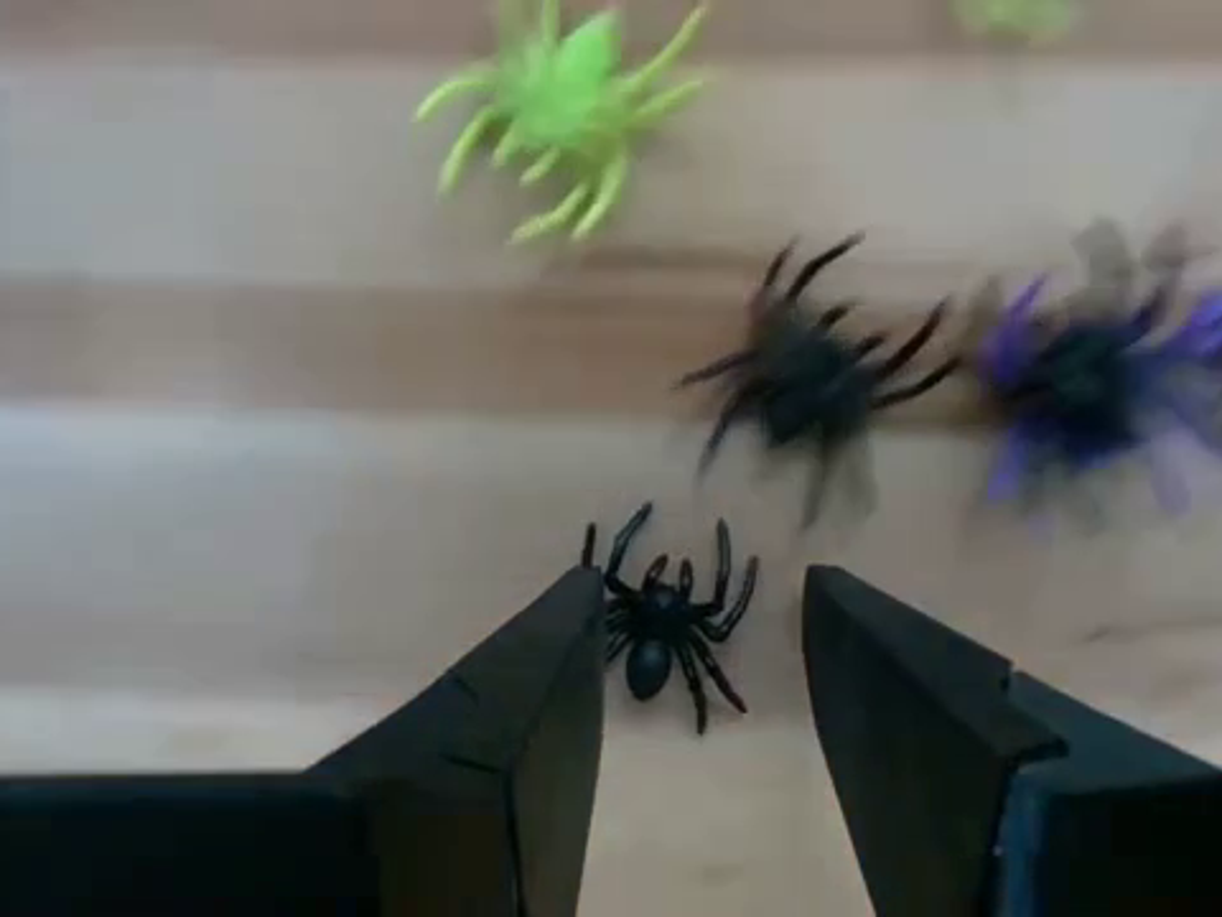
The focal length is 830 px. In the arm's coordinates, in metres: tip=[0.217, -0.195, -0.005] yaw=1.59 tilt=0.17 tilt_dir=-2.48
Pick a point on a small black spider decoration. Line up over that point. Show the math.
Small black spider decoration: pixel (668, 625)
Where the gripper would land: (717, 585)
Offset right in the picture ≈ -0.006 m
Offset up in the picture ≈ -0.006 m
Picture right, in the arm's axes = (cos(yaw), sin(yaw)) = (cos(1.59), sin(1.59)) = (-0.019, 1.000)
Picture up, in the arm's axes = (-sin(yaw), cos(yaw)) = (-1.000, -0.019)
Move = offset right * picture right + offset up * picture up = -0.006 * (-0.019, 1.000) + (-0.006) * (-1.000, -0.019) = (0.006, -0.006) m
Goal = tip + move = (0.217, -0.195) + (0.006, -0.006) = (0.223, -0.201) m
Distance to move = sqrt(0.006^2 + (-0.006)^2) = 0.008 m
Lined up to begin with (within 0.02 m)? 0.008 < 0.02, so yes
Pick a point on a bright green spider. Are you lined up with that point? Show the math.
Bright green spider: pixel (566, 113)
Where the gripper would land: (717, 585)
Offset right in the picture ≈ -0.019 m
Offset up in the picture ≈ 0.061 m
Picture right, in the arm's axes = (cos(yaw), sin(yaw)) = (cos(1.59), sin(1.59)) = (-0.019, 1.000)
Picture up, in the arm's axes = (-sin(yaw), cos(yaw)) = (-1.000, -0.019)
Move = offset right * picture right + offset up * picture up = -0.019 * (-0.019, 1.000) + 0.061 * (-1.000, -0.019) = (-0.061, -0.020) m
Goal = tip + move = (0.217, -0.195) + (-0.061, -0.020) = (0.156, -0.215) m
Distance to move = sqrt((-0.061)^2 + (-0.020)^2) = 0.064 m
Lined up (within 0.02 m)? 0.064 >= 0.02, so no
